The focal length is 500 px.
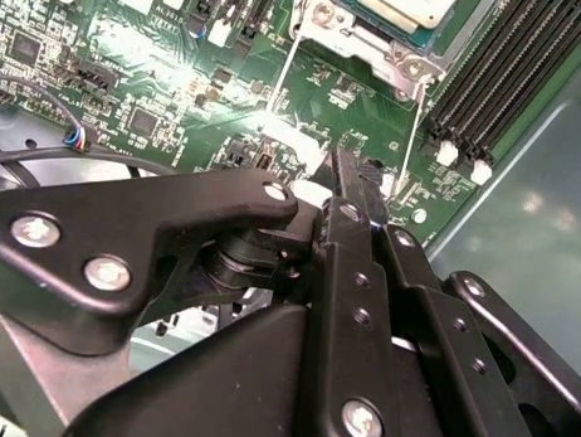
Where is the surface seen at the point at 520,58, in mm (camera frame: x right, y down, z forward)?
(104, -72, 218)

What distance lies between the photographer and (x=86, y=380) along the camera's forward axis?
0.220 feet

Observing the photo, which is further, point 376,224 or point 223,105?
point 223,105

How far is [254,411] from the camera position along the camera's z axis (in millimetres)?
66

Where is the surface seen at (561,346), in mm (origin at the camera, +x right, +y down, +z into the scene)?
(95, 45, 170)

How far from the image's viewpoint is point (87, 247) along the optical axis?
7.3cm

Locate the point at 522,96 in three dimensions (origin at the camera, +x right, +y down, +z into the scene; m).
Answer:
(0.108, -0.057, 0.225)

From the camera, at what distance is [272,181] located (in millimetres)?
119

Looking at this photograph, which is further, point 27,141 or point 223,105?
point 27,141

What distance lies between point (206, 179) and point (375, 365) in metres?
0.054

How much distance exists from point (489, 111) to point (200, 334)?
164mm

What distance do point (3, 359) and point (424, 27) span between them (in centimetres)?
19.5

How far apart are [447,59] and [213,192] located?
15.8 centimetres

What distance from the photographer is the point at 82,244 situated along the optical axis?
73 millimetres

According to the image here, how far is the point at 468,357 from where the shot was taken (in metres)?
0.087

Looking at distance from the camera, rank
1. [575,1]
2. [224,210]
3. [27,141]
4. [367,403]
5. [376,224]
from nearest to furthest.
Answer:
[367,403] → [224,210] → [376,224] → [575,1] → [27,141]

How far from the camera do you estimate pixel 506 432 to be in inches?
2.88

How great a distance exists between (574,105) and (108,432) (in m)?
0.230

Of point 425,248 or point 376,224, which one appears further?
point 425,248

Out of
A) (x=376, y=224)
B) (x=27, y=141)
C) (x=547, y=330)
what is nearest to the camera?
(x=376, y=224)

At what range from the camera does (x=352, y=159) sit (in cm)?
16.3

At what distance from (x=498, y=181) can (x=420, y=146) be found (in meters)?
0.044

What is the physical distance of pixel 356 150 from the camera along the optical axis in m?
0.245
